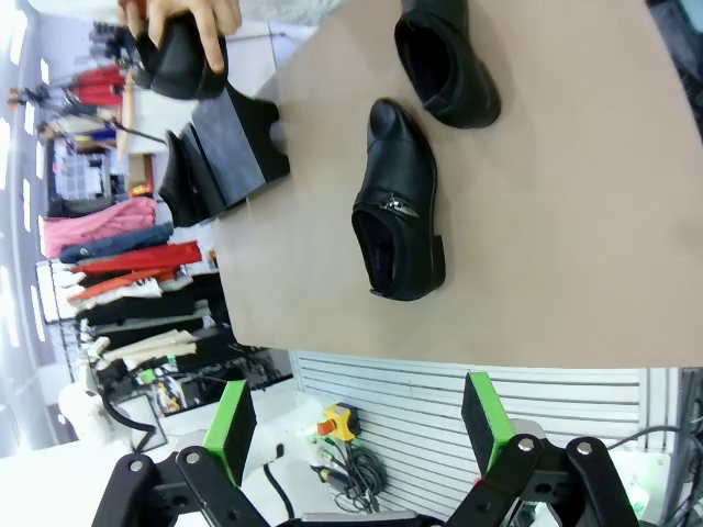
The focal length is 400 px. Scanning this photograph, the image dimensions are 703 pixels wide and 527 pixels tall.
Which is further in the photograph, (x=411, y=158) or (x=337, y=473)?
(x=337, y=473)

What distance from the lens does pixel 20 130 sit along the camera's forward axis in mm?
3575

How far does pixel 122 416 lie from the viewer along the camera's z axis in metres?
0.810

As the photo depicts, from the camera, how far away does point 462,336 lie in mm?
514

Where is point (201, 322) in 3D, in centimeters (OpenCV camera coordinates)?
(-84.3, 29.1, 213.0)

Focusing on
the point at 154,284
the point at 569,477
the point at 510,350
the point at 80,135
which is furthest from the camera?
the point at 80,135

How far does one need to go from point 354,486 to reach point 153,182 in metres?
6.372

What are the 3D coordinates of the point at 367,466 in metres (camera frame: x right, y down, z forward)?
(0.041, 0.511, 0.959)

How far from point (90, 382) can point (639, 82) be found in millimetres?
1084

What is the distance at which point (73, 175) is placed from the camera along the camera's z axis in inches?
185.98

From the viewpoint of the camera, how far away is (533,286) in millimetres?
420

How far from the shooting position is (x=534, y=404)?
58.3 cm

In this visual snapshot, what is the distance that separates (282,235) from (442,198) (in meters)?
0.426

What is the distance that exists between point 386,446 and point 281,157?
0.715 m

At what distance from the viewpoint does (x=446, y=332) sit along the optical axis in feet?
1.752

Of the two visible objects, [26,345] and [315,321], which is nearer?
[315,321]

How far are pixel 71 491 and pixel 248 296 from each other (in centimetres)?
120.6

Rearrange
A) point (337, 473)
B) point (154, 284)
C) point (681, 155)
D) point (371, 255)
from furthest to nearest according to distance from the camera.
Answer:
point (154, 284), point (337, 473), point (371, 255), point (681, 155)

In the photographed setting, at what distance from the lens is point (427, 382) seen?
2.537 ft

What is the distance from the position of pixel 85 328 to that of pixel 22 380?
2.954m

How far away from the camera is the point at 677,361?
294 mm

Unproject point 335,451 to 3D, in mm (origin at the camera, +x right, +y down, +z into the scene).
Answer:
(-44, 504, 1033)

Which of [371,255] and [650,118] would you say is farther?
[371,255]
